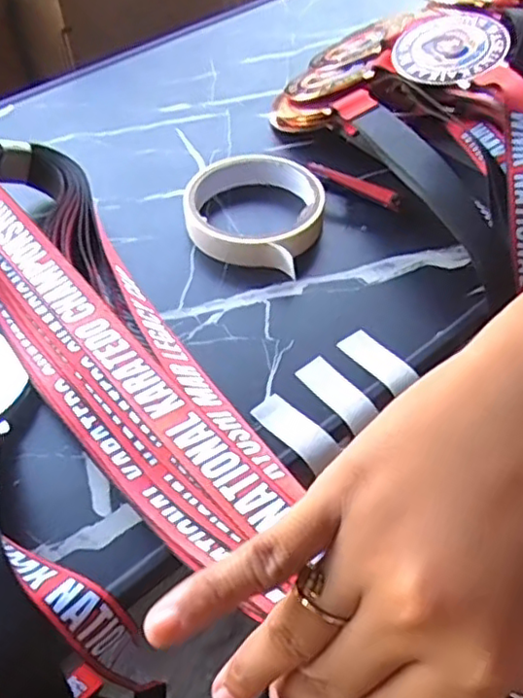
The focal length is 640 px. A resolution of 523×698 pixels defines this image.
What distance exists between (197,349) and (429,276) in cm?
14.8

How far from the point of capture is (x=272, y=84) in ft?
1.781

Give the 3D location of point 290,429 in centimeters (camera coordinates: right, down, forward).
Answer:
(1.4, 4.0, 31.4)

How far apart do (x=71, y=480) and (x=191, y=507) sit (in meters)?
0.073

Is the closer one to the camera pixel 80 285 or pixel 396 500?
pixel 396 500

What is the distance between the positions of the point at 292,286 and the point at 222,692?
23.5 centimetres

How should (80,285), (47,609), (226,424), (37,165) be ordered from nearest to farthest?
(47,609) → (226,424) → (80,285) → (37,165)

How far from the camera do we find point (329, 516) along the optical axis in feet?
0.565

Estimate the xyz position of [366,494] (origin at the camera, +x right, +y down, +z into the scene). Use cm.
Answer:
(2.8, 3.9, 16.9)

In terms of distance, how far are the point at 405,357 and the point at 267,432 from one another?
0.089 meters

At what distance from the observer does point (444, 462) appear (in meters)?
0.165

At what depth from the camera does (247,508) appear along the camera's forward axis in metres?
0.238

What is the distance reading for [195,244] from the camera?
40.6 centimetres

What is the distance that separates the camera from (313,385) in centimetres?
33.3

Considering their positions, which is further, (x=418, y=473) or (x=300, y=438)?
(x=300, y=438)

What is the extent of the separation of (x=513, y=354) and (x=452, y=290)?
0.214m

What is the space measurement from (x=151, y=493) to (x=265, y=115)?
33.7 centimetres

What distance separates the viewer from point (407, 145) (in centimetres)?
40.9

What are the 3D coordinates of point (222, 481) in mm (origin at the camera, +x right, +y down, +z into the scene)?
(-15, 52, 247)

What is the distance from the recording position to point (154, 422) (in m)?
0.268

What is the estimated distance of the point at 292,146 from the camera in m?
0.490

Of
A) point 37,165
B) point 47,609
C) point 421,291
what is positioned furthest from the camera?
point 37,165

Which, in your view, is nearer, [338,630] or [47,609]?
[338,630]
